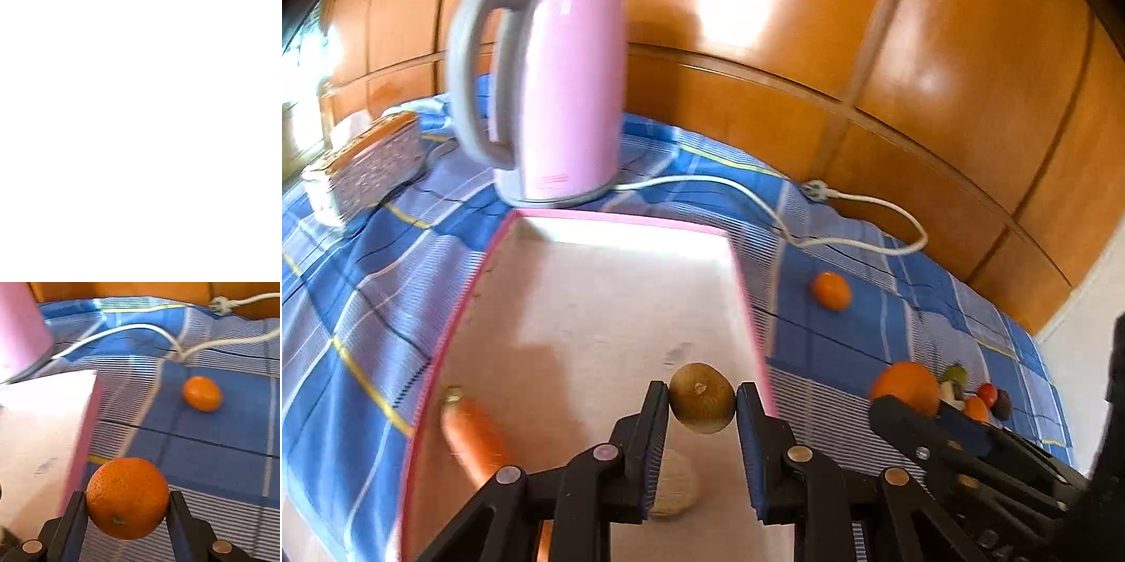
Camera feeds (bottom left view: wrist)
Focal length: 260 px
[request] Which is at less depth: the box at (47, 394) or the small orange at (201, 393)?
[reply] the small orange
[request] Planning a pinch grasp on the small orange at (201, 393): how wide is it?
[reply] 4 centimetres
